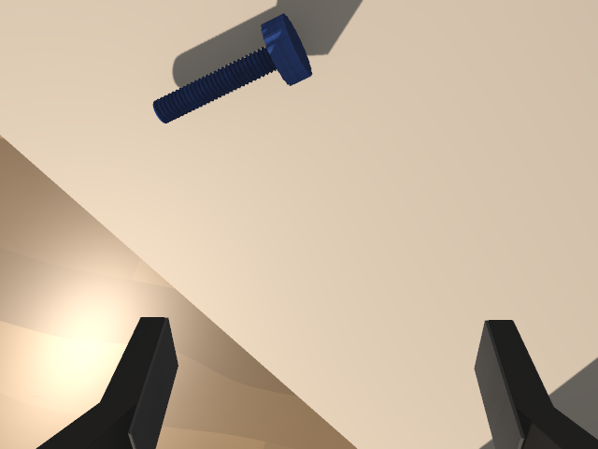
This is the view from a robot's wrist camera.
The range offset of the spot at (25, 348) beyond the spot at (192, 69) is 6.9 cm.
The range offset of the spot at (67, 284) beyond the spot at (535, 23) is 6.1 cm.
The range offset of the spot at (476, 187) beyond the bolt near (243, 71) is 3.2 cm.
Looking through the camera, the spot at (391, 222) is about 21.0 cm away.
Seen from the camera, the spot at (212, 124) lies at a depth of 19.3 cm.
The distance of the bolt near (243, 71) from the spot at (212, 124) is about 2.9 cm.
